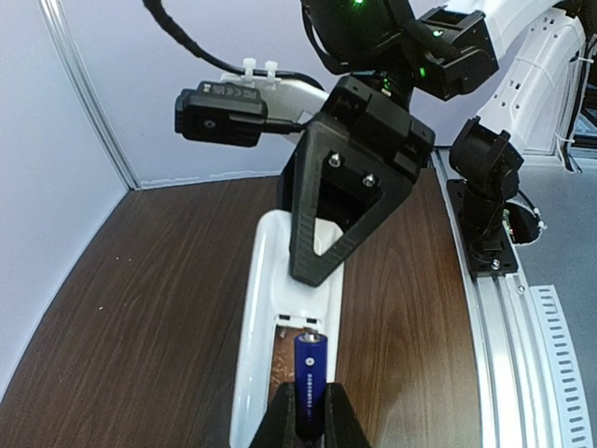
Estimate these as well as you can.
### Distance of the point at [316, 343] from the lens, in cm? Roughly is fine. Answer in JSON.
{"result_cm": 9}

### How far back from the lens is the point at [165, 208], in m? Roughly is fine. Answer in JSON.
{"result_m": 0.60}

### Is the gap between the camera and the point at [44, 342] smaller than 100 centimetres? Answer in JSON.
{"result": true}

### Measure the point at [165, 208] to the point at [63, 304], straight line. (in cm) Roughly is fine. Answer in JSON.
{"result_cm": 28}

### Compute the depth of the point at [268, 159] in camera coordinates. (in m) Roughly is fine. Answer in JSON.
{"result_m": 0.62}

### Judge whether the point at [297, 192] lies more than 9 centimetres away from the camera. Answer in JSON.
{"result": true}

